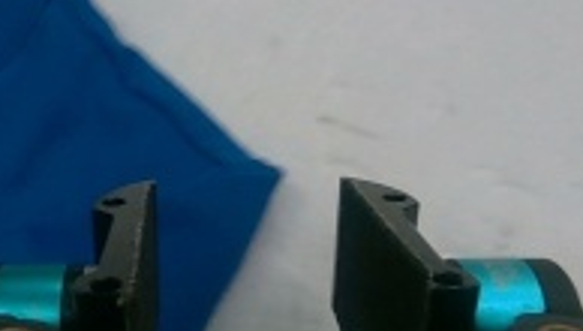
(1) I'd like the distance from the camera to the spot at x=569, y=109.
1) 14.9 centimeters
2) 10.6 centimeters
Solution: 1) 14.9 centimeters
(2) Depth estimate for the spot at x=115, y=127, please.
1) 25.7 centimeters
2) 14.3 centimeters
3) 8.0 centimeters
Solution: 2) 14.3 centimeters
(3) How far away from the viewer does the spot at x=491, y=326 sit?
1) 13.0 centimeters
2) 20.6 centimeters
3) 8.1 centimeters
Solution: 3) 8.1 centimeters
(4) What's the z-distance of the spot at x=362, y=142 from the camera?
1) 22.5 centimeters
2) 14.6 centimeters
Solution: 2) 14.6 centimeters
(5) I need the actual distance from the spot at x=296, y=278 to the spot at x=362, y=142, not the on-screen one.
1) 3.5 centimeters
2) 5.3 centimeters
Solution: 1) 3.5 centimeters
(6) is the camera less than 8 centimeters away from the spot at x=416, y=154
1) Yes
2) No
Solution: 2) No
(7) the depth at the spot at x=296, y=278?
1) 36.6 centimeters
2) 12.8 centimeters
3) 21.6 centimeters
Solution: 2) 12.8 centimeters
